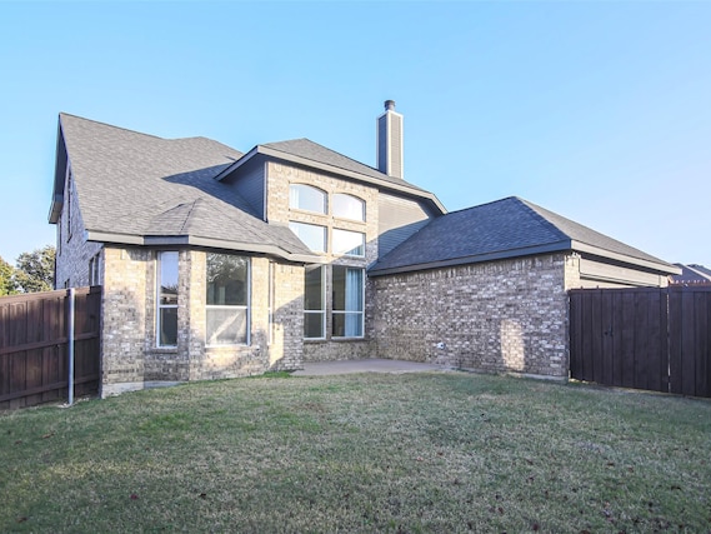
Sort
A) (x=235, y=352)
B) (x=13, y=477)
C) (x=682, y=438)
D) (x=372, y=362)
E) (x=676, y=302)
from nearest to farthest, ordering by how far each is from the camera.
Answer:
1. (x=13, y=477)
2. (x=682, y=438)
3. (x=676, y=302)
4. (x=235, y=352)
5. (x=372, y=362)

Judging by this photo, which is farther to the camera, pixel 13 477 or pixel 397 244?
pixel 397 244

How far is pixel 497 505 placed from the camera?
10.3 ft

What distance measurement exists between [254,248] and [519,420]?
6515mm

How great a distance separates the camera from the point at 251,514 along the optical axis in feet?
9.96

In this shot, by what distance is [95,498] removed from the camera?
11.2 feet

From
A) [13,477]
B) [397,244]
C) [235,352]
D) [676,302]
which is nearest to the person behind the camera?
[13,477]

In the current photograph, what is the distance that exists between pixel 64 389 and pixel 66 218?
9065 mm

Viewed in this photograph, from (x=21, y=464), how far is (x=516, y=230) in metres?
10.6

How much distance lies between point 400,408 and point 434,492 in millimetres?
2848

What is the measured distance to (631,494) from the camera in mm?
3317

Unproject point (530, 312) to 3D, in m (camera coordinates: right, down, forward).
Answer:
(4.13, 1.06, 9.84)

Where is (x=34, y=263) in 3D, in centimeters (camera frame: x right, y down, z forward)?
(-2452, -30, 3304)

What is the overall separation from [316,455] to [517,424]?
107 inches

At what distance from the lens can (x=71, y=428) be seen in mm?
5532

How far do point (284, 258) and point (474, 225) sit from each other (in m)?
6.36

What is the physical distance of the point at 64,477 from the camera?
12.7ft

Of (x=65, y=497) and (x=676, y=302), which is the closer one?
(x=65, y=497)

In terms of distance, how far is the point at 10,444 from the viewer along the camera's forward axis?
505 centimetres

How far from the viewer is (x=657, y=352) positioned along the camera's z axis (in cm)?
787

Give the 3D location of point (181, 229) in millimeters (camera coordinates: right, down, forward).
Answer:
(-3625, -787, 8939)

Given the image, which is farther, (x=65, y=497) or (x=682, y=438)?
(x=682, y=438)

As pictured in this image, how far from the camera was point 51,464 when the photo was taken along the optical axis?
424cm
